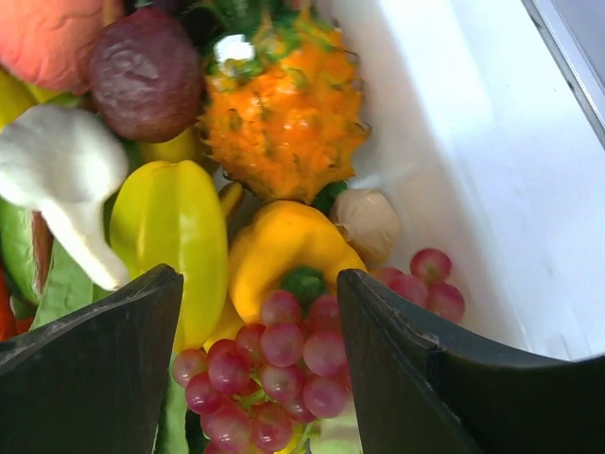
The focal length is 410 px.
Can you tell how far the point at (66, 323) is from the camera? It's roughly 0.086 m from the lens.
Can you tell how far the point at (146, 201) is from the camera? It's roughly 0.173 m from the lens.
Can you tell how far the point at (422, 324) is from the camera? It's roughly 0.093 m from the lens.
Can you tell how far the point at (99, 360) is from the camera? It's roughly 0.076 m from the lens.
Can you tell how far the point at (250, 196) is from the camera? It's roughly 0.257 m from the lens.
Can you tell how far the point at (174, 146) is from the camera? It's roughly 0.225 m from the lens.
